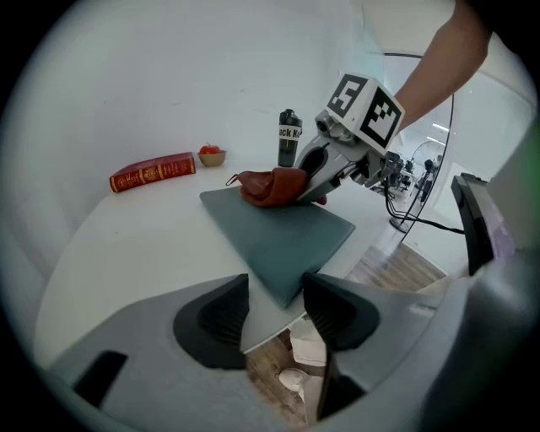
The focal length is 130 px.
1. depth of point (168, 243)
14 cm, roughly.
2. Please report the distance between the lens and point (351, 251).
Point (351, 251) sits about 15 cm away.
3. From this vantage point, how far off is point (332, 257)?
Looks like 13 cm.
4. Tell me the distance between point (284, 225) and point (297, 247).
3 cm
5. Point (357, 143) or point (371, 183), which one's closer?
Point (357, 143).
